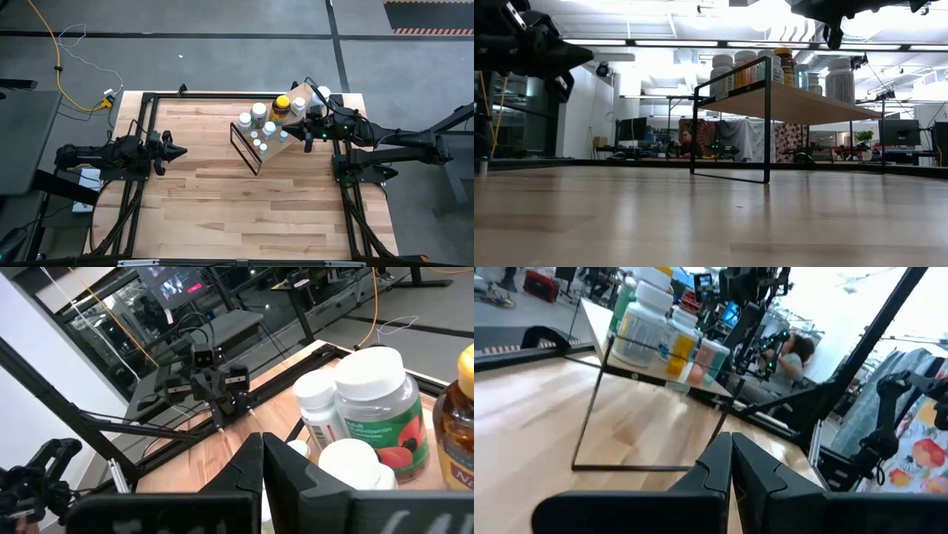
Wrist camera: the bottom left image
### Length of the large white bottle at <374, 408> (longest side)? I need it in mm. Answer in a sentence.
At full length, the large white bottle at <374, 408> measures close to 124 millimeters.

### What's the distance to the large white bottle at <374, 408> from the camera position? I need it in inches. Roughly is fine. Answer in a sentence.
From the viewpoint of this photo, the large white bottle at <374, 408> is 7 inches away.

